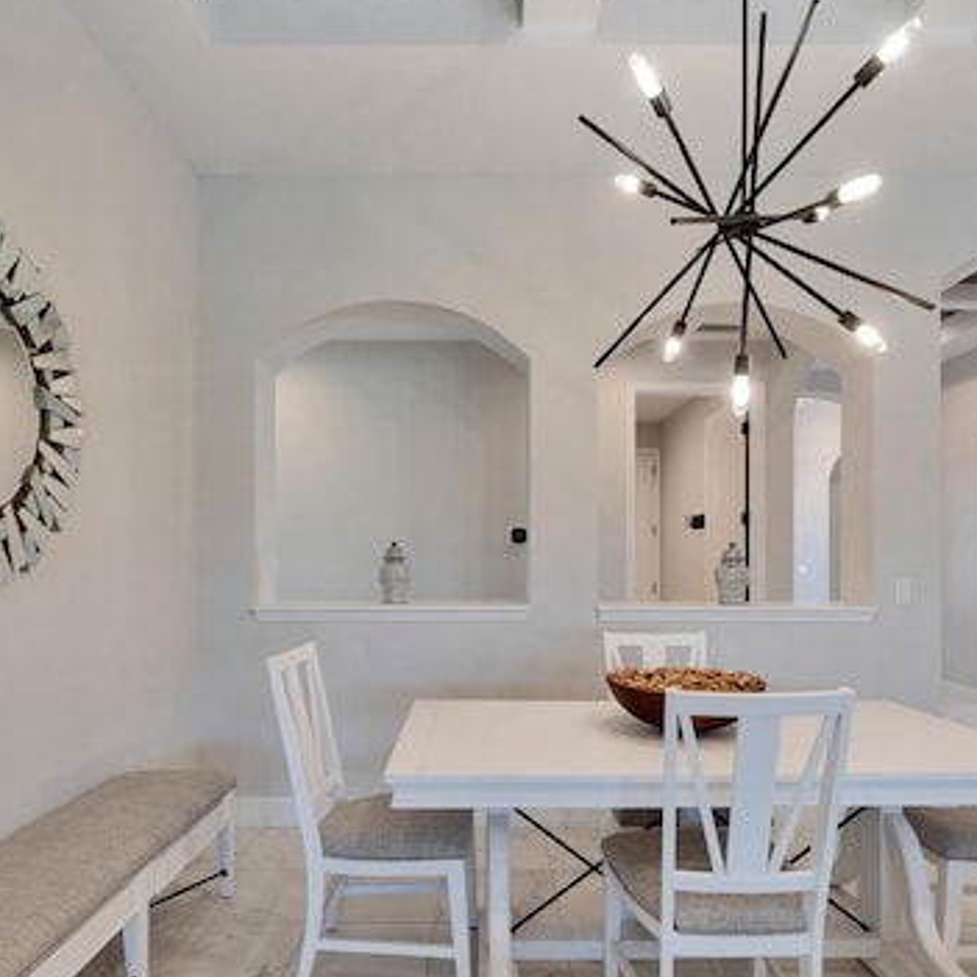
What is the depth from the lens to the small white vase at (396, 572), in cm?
377.7
